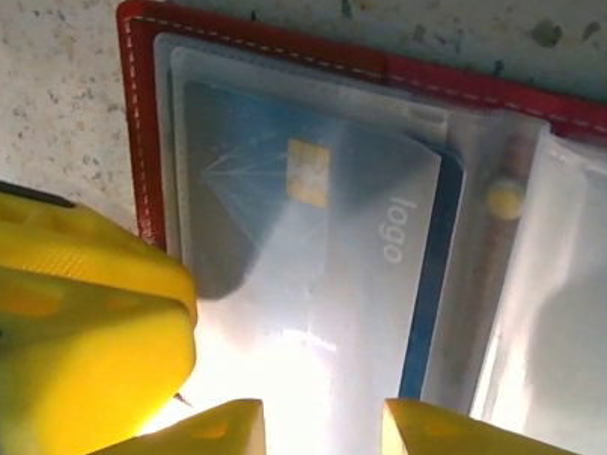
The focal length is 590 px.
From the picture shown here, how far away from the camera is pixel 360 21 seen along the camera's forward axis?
0.297 ft

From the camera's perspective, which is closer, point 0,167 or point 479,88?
point 479,88

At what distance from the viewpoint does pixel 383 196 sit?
0.309ft

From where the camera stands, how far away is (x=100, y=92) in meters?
0.14

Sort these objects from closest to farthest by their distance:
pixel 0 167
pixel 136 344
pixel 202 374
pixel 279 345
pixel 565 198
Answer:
1. pixel 565 198
2. pixel 136 344
3. pixel 279 345
4. pixel 202 374
5. pixel 0 167

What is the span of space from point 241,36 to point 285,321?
56 mm

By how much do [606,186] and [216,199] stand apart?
0.232ft

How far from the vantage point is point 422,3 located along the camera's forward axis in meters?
0.08

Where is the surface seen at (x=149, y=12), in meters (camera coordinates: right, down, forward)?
(-0.031, -0.043, 0.116)

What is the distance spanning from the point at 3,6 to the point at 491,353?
142 mm

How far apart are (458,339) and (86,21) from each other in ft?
0.34

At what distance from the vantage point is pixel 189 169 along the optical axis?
0.12 m

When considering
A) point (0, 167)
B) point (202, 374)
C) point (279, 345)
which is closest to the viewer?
point (279, 345)

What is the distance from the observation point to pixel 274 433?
14.1 cm

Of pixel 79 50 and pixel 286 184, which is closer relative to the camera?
pixel 286 184

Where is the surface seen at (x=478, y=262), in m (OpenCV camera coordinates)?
(0.027, 0.005, 0.090)

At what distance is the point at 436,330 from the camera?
0.10 metres

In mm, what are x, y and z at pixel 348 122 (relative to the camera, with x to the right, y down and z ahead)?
(7, -17, 93)

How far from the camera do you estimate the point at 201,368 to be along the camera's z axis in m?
0.15

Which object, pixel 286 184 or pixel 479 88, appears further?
pixel 286 184

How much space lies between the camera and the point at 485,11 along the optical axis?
0.258 feet

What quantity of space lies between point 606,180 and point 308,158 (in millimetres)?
46

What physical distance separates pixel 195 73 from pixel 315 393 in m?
0.07
